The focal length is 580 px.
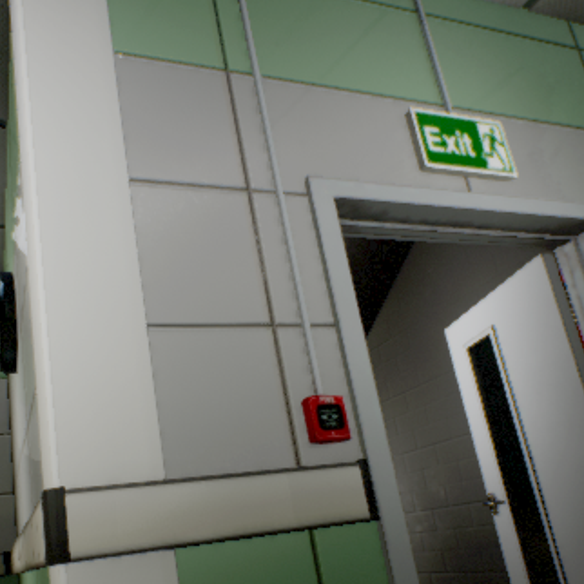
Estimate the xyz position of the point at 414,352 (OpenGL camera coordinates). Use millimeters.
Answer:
(991, -549, -5073)

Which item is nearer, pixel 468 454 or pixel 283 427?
pixel 283 427

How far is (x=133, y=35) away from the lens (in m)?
2.15

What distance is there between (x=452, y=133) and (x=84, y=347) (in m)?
1.82

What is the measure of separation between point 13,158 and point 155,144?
122cm

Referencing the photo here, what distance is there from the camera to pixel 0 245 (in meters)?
4.10

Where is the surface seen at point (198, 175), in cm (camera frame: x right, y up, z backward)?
(-33, 38, -202)

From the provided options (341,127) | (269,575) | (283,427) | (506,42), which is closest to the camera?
(269,575)

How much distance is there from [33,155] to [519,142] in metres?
2.11

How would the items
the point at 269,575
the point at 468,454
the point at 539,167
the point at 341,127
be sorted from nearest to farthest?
1. the point at 269,575
2. the point at 341,127
3. the point at 539,167
4. the point at 468,454

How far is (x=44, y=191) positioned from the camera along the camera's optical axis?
1691 mm

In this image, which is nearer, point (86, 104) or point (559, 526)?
point (86, 104)

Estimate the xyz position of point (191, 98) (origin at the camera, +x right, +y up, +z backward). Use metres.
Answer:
(-0.37, 0.65, -2.15)

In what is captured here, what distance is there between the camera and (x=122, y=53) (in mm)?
2094

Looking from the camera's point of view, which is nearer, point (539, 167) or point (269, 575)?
point (269, 575)

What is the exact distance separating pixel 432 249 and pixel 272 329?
3335 mm

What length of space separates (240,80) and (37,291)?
1.15 meters

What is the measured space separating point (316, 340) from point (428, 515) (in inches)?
136

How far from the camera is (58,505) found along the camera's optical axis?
129 centimetres

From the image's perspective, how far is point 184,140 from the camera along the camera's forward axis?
2051mm

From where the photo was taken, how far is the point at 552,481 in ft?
9.78

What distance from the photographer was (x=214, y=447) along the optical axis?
1.61 meters

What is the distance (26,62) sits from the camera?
1.86 metres
